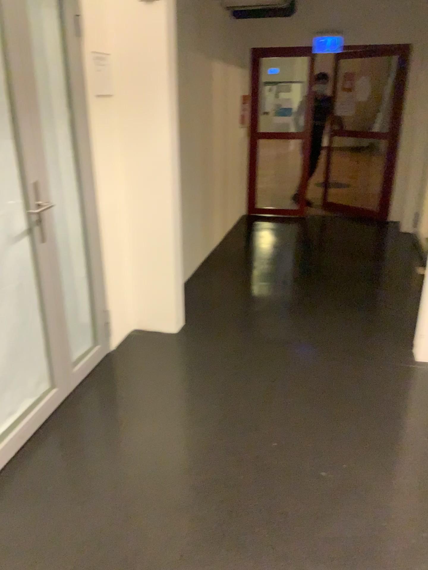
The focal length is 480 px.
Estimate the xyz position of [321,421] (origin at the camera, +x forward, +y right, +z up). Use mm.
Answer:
(2336, 529, -697)

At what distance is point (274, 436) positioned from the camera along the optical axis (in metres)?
2.23

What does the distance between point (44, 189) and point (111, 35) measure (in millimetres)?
927

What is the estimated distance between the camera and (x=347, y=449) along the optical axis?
214 centimetres

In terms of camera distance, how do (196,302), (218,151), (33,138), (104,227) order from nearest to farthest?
(33,138) < (104,227) < (196,302) < (218,151)

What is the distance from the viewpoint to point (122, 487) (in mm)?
1941

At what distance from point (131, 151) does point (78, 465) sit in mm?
1724

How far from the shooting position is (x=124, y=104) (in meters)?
2.66

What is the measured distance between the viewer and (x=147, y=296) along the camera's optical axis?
322 cm

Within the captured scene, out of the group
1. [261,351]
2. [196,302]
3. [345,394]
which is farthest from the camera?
[196,302]

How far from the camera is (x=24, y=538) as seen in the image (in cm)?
172

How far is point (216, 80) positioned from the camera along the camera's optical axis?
4312 mm

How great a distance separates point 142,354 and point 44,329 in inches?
29.4

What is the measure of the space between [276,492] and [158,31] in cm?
247

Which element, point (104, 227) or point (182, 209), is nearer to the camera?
point (104, 227)

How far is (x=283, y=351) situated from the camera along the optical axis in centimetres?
296

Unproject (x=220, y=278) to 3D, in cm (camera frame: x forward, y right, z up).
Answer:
(418, 7, 0)

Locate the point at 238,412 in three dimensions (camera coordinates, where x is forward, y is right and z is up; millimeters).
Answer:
(2402, 128, -672)

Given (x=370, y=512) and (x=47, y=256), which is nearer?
(x=370, y=512)

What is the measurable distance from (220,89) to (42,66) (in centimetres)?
247

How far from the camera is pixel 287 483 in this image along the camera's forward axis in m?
1.96

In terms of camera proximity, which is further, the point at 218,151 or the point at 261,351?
the point at 218,151

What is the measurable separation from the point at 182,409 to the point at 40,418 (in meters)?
0.69
